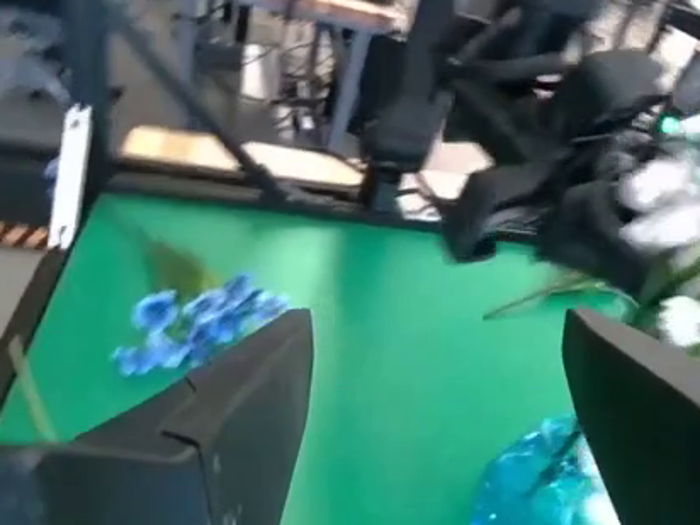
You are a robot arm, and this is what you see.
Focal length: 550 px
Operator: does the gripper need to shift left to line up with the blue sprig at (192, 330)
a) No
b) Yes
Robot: b
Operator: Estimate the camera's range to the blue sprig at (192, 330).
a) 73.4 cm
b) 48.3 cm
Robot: b
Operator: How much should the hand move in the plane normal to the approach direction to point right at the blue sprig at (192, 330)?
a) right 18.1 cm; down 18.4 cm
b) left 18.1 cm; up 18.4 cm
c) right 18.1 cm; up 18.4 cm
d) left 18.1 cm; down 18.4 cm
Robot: d
